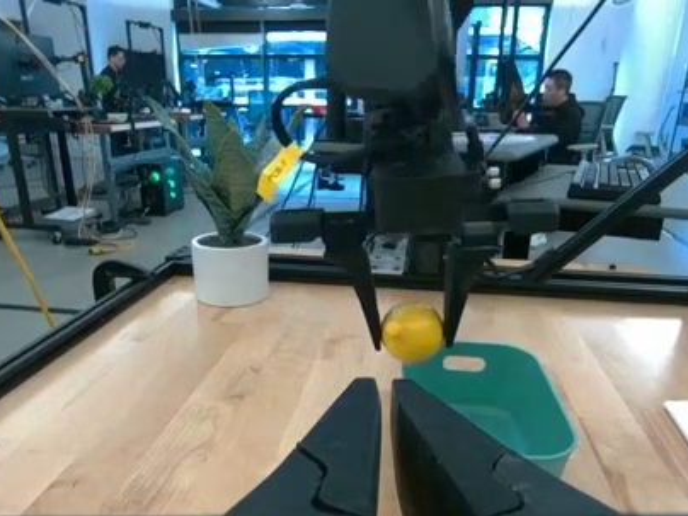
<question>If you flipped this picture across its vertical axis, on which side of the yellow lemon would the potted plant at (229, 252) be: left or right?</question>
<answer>right</answer>
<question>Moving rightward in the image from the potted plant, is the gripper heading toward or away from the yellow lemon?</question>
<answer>toward</answer>
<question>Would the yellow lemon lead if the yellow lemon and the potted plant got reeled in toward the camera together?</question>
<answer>yes</answer>
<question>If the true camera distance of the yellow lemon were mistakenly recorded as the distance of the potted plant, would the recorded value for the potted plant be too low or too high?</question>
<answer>too low</answer>
